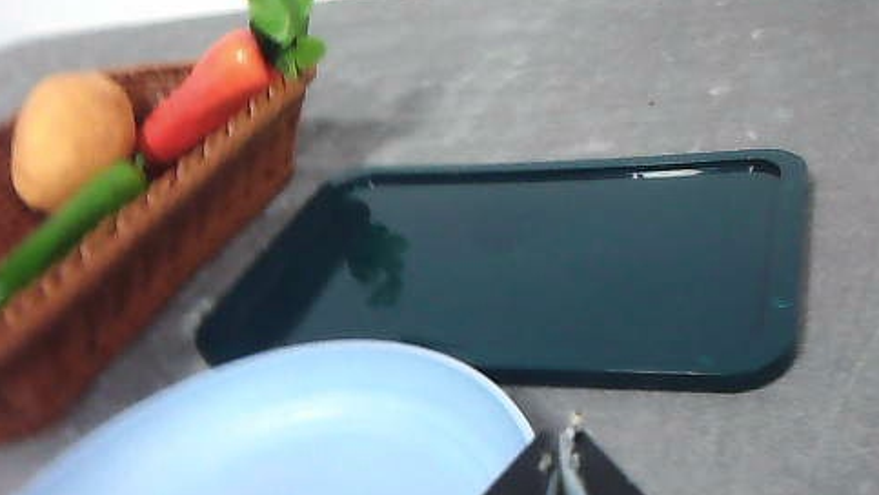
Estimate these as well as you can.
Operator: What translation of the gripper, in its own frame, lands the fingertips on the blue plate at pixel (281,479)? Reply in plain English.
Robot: Travel 4.1in left, 4.0in down and 5.7in forward.
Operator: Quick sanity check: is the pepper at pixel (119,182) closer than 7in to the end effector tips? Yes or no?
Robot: No.
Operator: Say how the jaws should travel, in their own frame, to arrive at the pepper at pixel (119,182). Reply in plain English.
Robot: The gripper should go 9.3in left, 1.3in down and 12.6in forward.
